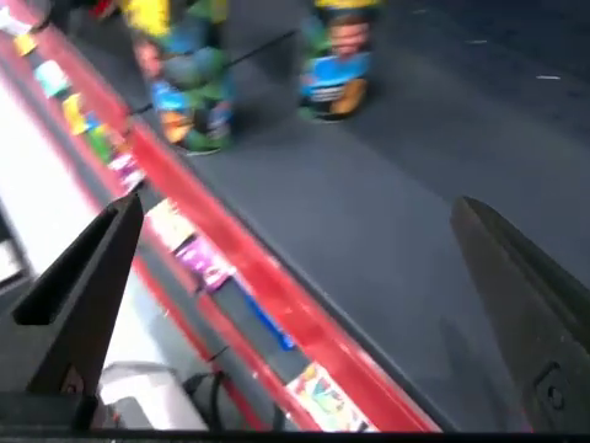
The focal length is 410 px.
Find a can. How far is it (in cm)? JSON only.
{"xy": [334, 44], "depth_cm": 31.9}
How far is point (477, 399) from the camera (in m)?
0.25
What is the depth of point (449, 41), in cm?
41.9
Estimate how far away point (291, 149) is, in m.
0.38
